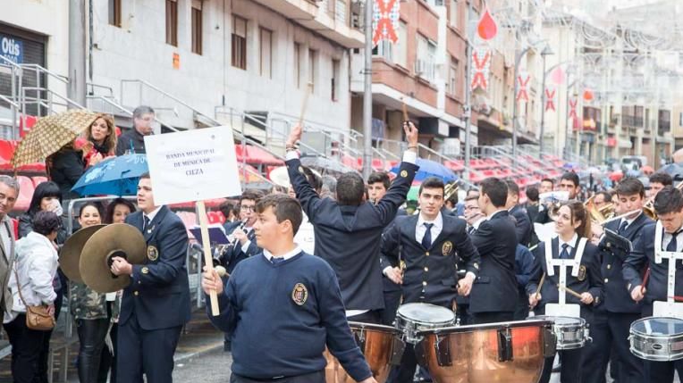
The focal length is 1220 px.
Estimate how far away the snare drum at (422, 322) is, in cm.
763.3
